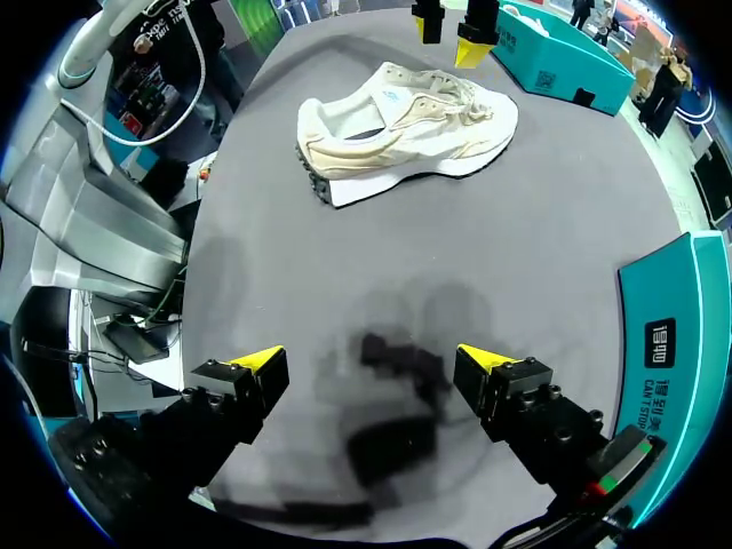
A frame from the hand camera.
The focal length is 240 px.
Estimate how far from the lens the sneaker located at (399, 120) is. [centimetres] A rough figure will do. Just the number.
19

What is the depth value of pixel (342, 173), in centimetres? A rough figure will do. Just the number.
25

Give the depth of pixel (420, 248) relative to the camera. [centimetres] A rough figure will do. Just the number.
25

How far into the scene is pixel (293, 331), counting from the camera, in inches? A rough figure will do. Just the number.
10

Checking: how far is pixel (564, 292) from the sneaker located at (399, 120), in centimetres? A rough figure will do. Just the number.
25

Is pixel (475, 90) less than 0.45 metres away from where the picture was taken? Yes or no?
yes

